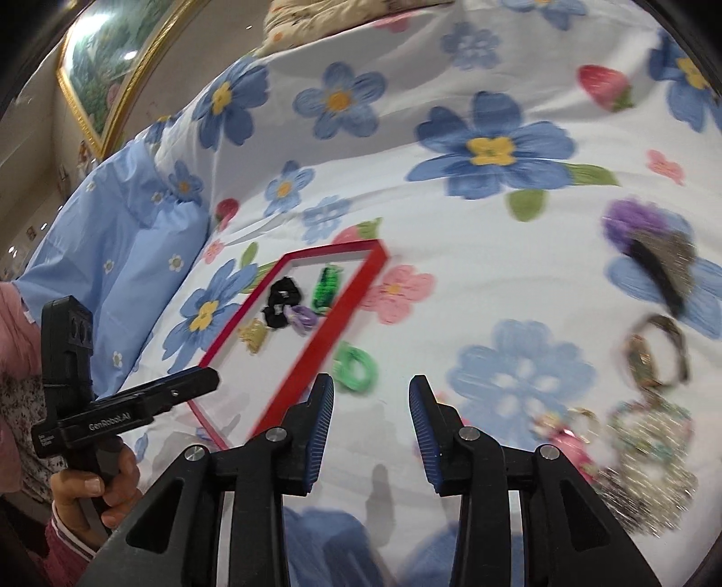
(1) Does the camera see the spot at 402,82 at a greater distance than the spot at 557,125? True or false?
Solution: true
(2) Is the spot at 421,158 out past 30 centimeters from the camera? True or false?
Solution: true
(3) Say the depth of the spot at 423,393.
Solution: 10.5 centimeters
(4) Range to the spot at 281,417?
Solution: 22.9 centimeters
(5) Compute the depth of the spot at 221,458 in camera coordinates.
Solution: 6.8 centimeters
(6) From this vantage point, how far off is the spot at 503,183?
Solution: 31.8 centimeters
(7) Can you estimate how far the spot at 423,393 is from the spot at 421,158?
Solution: 44.1 centimeters
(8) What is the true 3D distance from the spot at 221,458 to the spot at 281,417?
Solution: 17.3 centimeters
